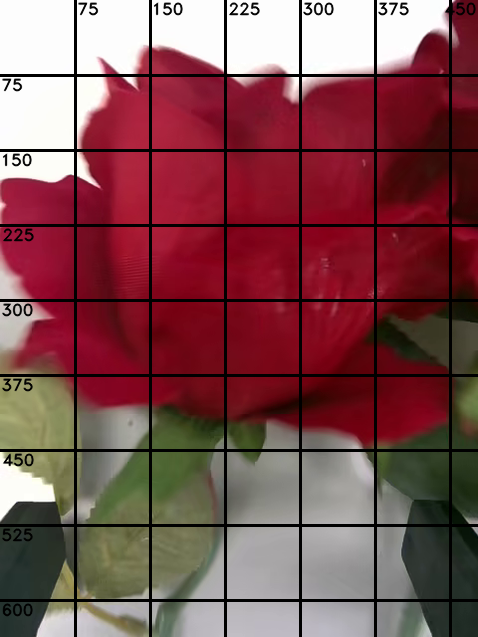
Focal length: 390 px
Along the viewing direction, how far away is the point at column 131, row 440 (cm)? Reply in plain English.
Seen from the camera, the point at column 131, row 440 lies at a depth of 11.7 centimetres.
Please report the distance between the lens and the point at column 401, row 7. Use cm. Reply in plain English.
The photo places the point at column 401, row 7 at a depth of 10.8 centimetres.
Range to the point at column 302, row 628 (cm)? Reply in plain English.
The point at column 302, row 628 lies at roughly 13.0 centimetres from the camera.
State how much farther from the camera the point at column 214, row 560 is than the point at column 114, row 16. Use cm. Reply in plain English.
From the viewpoint, the point at column 214, row 560 is farther than the point at column 114, row 16 by approximately 2.2 centimetres.
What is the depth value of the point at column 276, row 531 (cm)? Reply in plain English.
The photo places the point at column 276, row 531 at a depth of 12.5 centimetres.
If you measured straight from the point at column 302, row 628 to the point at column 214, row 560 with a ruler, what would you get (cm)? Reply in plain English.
Taking depth into account, the point at column 302, row 628 and the point at column 214, row 560 are 4.0 centimetres apart.
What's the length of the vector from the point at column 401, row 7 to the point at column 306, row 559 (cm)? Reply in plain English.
The point at column 401, row 7 and the point at column 306, row 559 sit about 16.9 centimetres from each other.
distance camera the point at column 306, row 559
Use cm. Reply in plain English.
The camera is separated from the point at column 306, row 559 by 12.7 centimetres.
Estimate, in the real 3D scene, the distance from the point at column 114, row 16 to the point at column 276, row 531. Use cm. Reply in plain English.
The point at column 114, row 16 and the point at column 276, row 531 are 15.7 centimetres apart.
